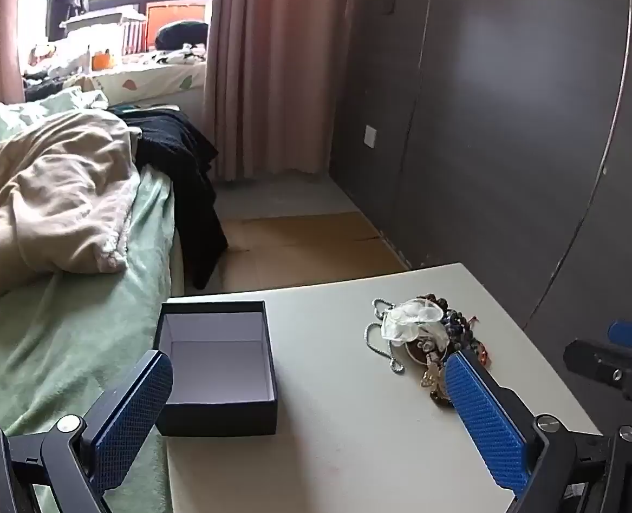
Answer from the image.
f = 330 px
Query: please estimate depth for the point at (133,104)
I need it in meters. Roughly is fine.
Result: 1.34
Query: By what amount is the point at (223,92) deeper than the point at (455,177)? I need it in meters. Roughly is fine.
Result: 0.42
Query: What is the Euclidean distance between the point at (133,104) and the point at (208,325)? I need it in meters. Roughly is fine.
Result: 1.53
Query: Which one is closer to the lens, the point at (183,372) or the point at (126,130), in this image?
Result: point at (183,372)
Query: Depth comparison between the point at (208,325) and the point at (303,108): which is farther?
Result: point at (303,108)
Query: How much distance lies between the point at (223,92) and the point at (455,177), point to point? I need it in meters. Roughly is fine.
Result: 1.08
